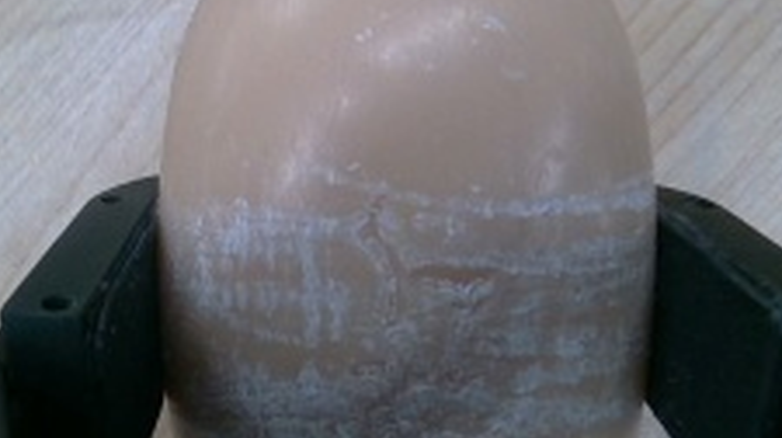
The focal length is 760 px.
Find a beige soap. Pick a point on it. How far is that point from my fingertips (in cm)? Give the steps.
Where the fingertips would meet: pixel (387, 236), depth ≈ 11.2 cm
Beige soap: pixel (408, 161), depth ≈ 6.5 cm
Ahead = object depth - fingertip depth = 6.5 - 11.2 = -4.7 cm
Right of the fingertips ≈ -0.2 cm
Down from the fingertips ≈ -0.7 cm
Distance = sqrt(ahead^2 + right^2 + down^2) = sqrt((-4.7)^2 + (-0.2)^2 + (-0.7)^2) = 4.8 cm
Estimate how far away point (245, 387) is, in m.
0.072
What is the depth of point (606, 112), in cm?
6.9
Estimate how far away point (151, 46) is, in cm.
13.0
